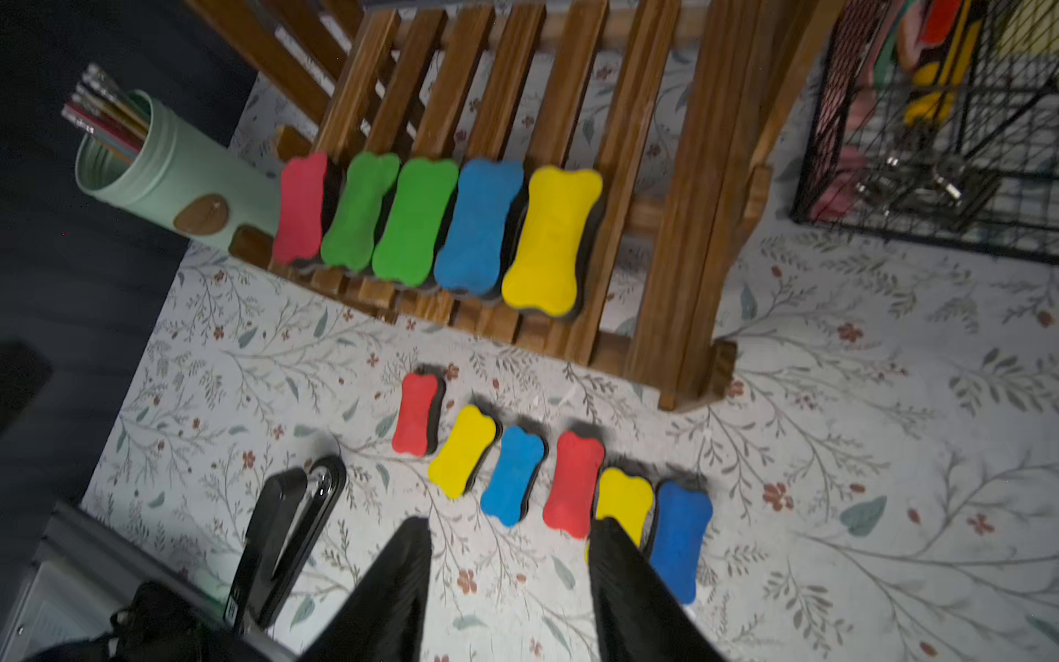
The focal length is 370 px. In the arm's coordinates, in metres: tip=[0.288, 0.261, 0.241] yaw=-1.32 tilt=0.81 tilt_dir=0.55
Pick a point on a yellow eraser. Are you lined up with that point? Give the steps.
Yellow eraser: at (450, 472)
Going straight down, the gripper lands at: (595, 477)
Gap right in the image ≈ -0.123 m
Gap up in the image ≈ 0.002 m
Image right, in the arm's axes = (cos(yaw), sin(yaw)) = (cos(-1.32), sin(-1.32)) = (0.248, -0.969)
Image up, in the arm's axes = (-sin(yaw), cos(yaw)) = (0.969, 0.248)
Move = gap right · image right + gap up · image up = -0.123 · (0.248, -0.969) + 0.002 · (0.969, 0.248) = (-0.029, 0.120) m
Target = tip + move = (0.288, 0.261) + (-0.029, 0.120) = (0.259, 0.381) m
Distance to move = √((-0.029)² + 0.120²) = 0.123 m
Lined up (within 0.02 m)? 0.123 ≥ 0.02, so no
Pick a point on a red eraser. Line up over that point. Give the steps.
Red eraser: at (579, 460)
Going straight down, the gripper lands at: (595, 477)
Gap right in the image ≈ -0.011 m
Gap up in the image ≈ 0.012 m
Image right, in the arm's axes = (cos(yaw), sin(yaw)) = (cos(-1.32), sin(-1.32)) = (0.248, -0.969)
Image up, in the arm's axes = (-sin(yaw), cos(yaw)) = (0.969, 0.248)
Move = gap right · image right + gap up · image up = -0.011 · (0.248, -0.969) + 0.012 · (0.969, 0.248) = (0.009, 0.014) m
Target = tip + move = (0.288, 0.261) + (0.009, 0.014) = (0.297, 0.275) m
Distance to move = √(0.009² + 0.014²) = 0.017 m
Lined up to begin with (within 0.02 m)? 0.017 < 0.02, so yes
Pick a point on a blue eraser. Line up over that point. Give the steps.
Blue eraser: at (505, 500)
Going straight down, the gripper lands at: (595, 477)
Gap right in the image ≈ -0.073 m
Gap up in the image ≈ -0.018 m
Image right, in the arm's axes = (cos(yaw), sin(yaw)) = (cos(-1.32), sin(-1.32)) = (0.248, -0.969)
Image up, in the arm's axes = (-sin(yaw), cos(yaw)) = (0.969, 0.248)
Move = gap right · image right + gap up · image up = -0.073 · (0.248, -0.969) + (-0.018) · (0.969, 0.248) = (-0.036, 0.066) m
Target = tip + move = (0.288, 0.261) + (-0.036, 0.066) = (0.252, 0.327) m
Distance to move = √((-0.036)² + 0.066²) = 0.075 m
Lined up to begin with (within 0.02 m)? 0.075 ≥ 0.02, so no
